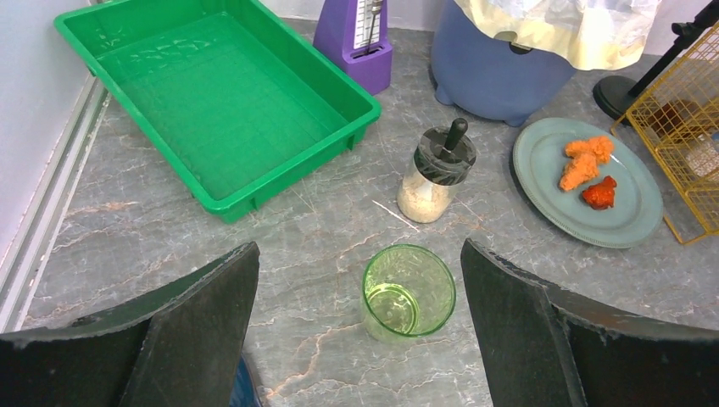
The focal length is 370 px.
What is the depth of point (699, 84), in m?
0.602
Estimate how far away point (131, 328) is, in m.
0.067
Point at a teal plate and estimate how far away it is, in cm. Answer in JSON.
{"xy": [615, 228], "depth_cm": 48.2}
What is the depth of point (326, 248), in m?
0.421
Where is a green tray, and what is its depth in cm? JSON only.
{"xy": [248, 109], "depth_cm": 50.5}
